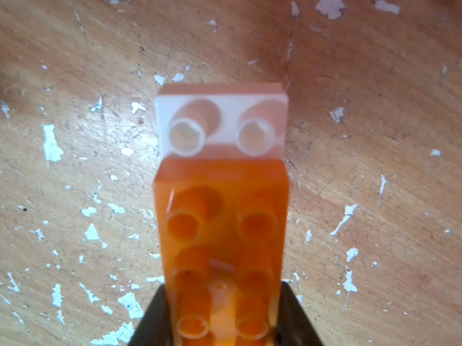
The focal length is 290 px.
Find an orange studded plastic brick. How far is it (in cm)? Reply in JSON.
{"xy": [216, 268], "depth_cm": 7.6}
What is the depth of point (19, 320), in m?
0.200
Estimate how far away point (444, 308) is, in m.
0.175
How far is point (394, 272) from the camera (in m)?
0.166
